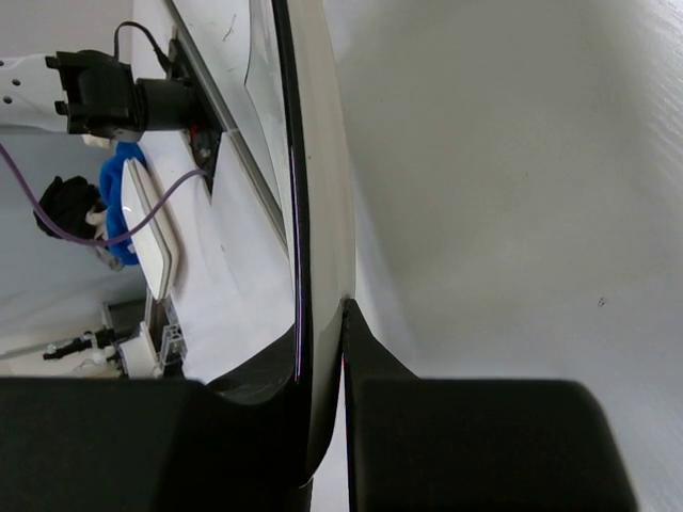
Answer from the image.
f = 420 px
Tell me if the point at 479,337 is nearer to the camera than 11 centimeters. no
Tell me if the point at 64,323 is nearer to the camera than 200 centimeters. no
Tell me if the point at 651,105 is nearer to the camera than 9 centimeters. no
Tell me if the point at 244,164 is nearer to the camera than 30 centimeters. no
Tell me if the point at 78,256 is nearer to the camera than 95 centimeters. no
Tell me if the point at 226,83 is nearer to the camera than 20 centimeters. no
